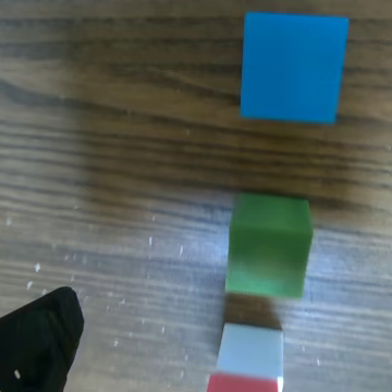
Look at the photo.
Robot, how far are your fingertips from the green cube at column 270, row 245? Measure in cm.
2.1

What's the image-vertical offset of the blue cube at column 293, row 65 from the gripper's line in the wrist camera? Measure in cm. Positive means down.
-6.1

how far is the blue cube at column 293, row 65 off the gripper centerline, left or right? Measure in cm. Use signs: + is left.
-1.1

Would moving the gripper 1.1 cm in its pointing direction leave it still before the blue cube at column 293, row 65?
Yes

